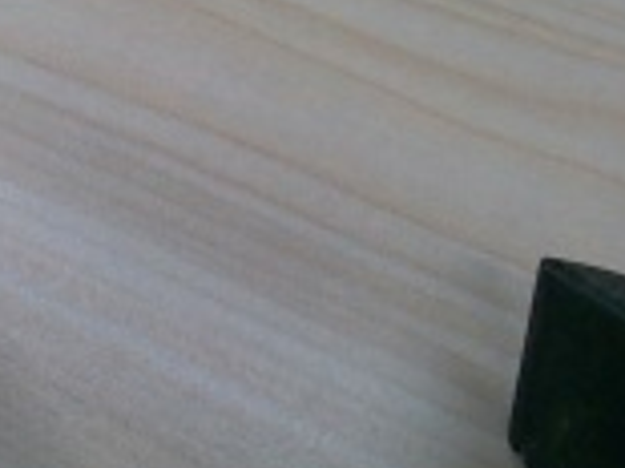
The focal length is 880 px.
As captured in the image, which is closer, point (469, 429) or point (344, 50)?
point (469, 429)

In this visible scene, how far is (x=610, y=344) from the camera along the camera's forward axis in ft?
0.28

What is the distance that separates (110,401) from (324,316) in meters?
0.03

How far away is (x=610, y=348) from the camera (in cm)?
8.4

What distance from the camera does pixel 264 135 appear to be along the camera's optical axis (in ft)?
0.42

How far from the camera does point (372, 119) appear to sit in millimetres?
132

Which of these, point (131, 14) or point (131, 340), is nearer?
point (131, 340)

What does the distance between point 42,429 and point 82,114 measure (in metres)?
0.05

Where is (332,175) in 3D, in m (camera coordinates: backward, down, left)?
(-0.126, -0.008, -0.002)

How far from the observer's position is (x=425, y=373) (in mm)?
113

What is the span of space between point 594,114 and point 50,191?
0.260 feet

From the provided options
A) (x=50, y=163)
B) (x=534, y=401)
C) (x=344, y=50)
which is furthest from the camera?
(x=344, y=50)

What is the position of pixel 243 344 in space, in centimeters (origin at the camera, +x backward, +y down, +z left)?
(-11.0, 1.4, 0.9)

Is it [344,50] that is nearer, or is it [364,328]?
[364,328]

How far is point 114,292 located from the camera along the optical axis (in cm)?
11.0

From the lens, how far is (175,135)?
0.406ft

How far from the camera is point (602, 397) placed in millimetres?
86

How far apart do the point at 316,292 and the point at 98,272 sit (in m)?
0.03

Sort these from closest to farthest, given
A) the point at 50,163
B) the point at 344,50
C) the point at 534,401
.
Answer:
the point at 534,401, the point at 50,163, the point at 344,50

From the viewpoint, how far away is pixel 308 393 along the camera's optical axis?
0.357ft

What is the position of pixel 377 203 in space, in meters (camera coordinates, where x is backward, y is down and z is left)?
(-0.124, -0.004, -0.008)

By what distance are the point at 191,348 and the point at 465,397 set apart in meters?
0.03

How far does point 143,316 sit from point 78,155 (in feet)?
0.09
